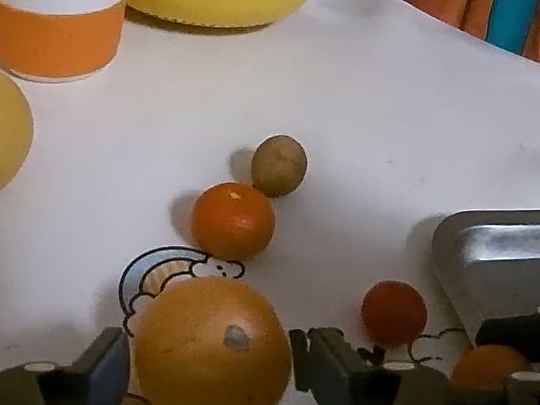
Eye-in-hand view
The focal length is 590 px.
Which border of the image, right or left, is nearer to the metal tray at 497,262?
Right
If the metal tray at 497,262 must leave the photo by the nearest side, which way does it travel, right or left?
Right
